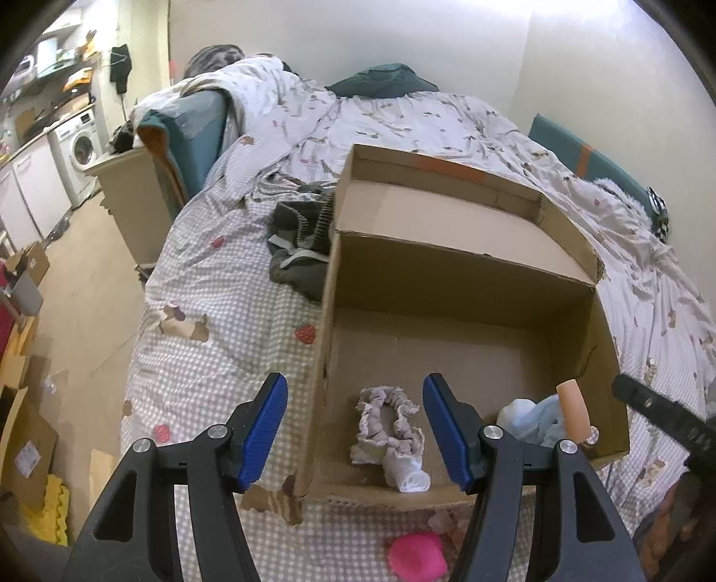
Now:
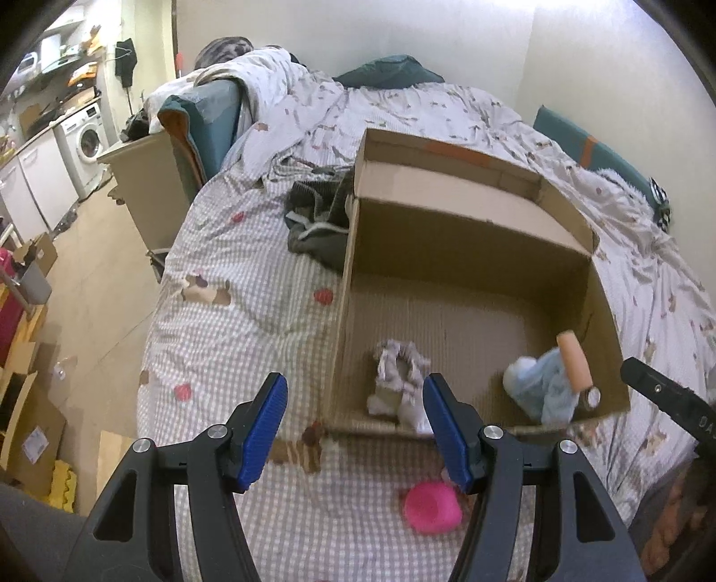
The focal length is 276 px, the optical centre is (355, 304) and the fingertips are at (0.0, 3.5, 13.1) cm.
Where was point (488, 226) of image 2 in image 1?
[484, 259]
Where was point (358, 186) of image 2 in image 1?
[339, 215]
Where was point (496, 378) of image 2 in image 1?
[490, 419]
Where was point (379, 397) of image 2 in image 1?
[362, 449]
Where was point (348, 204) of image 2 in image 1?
[330, 232]
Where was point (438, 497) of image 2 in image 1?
[423, 554]
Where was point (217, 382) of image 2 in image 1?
[195, 426]
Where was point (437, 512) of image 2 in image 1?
[421, 567]
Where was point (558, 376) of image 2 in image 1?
[555, 427]
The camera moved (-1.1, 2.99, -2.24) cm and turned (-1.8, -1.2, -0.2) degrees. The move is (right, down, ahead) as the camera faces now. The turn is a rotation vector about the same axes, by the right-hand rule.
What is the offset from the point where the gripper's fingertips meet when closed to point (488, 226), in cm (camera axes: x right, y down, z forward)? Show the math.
In image 1: (484, 259)
Lens distortion: too large to triangulate
Estimated depth: about 23.1 cm
Right of the camera: about 12.6 cm
Down from the camera: about -7.4 cm
From the fingertips = (right, down, depth) - fingertips = (12.6, -7.4, 23.1) - (0.0, 3.5, 13.1) = (12.6, -10.9, 10.0) cm
Would the fingertips close on that exact spot? no
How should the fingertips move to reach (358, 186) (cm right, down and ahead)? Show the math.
In image 1: (339, 215)
Lens distortion: too large to triangulate
Estimated depth: about 24.4 cm
Right of the camera: about 0.3 cm
Down from the camera: about -11.2 cm
From the fingertips = (right, down, depth) - fingertips = (0.3, -11.2, 24.4) - (0.0, 3.5, 13.1) = (0.3, -14.7, 11.3) cm
Would the fingertips close on that exact spot? no
